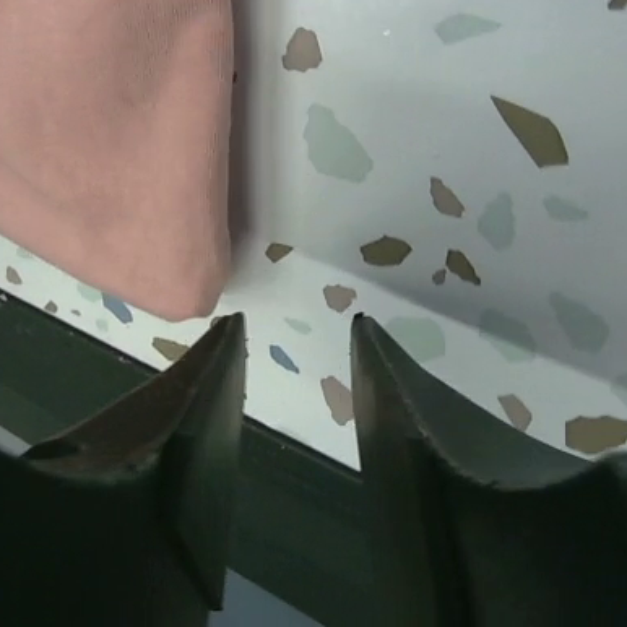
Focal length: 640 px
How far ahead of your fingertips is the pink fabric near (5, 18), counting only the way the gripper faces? 0.052 m
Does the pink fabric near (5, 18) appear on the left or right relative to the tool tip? left
